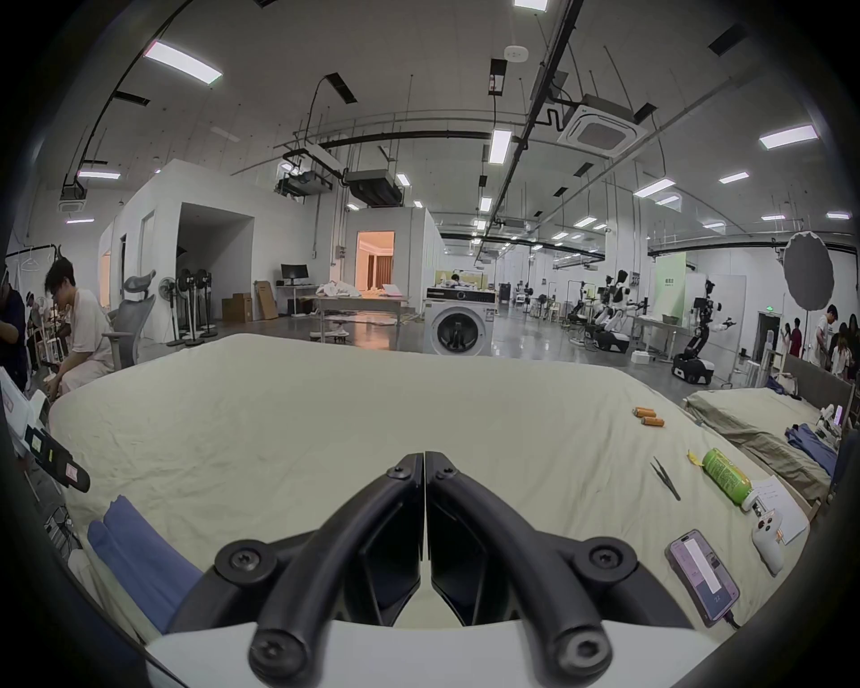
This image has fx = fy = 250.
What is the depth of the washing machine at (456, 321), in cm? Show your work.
Real size ≈ 58.2 cm
Opposite edges: (424, 320), (493, 324)
Apparent size = √((493 − 424)² + (324 − 320)²) = 69 px
Distance from the camera = focal length × real size ÷ apparent size = 250 × 58.2 ÷ 69 = 210.9 cm
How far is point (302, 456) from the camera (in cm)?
38.2
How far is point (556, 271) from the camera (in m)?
7.385
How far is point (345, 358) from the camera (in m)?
0.957
